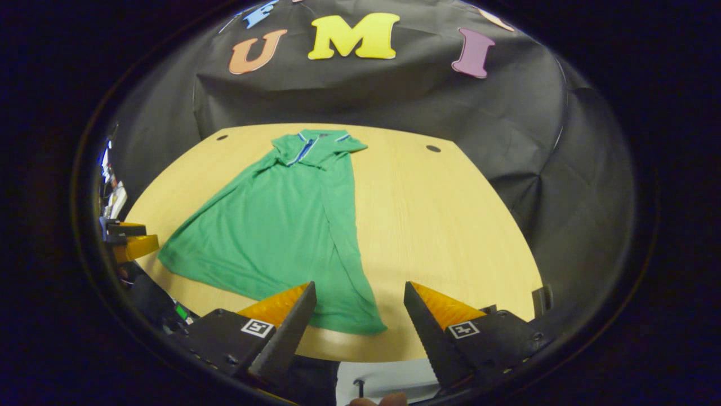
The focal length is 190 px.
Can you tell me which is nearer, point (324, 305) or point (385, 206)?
point (324, 305)

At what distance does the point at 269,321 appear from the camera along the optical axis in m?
0.08

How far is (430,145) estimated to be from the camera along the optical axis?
58.8 centimetres

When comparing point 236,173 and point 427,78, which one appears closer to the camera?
point 236,173

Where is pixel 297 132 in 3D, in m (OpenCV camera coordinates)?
(-0.231, -0.305, 0.566)

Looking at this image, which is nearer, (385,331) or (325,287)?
(385,331)

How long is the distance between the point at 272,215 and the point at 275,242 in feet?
0.20

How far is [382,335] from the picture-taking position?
16.0cm

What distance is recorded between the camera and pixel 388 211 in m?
0.32

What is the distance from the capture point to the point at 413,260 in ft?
0.80

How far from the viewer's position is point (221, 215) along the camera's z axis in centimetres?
25.2

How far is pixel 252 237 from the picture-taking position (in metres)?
0.24

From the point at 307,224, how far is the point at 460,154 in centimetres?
60.3

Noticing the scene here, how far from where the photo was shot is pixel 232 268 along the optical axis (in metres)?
0.19

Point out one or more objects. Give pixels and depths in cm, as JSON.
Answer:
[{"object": "shirt", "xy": [281, 225], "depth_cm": 26.4}, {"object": "table", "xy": [445, 225], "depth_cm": 30.3}]

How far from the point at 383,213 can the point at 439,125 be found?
58.6 cm

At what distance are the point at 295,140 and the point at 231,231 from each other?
38.6 centimetres

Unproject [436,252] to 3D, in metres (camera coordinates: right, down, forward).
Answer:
(0.117, 0.080, 0.258)
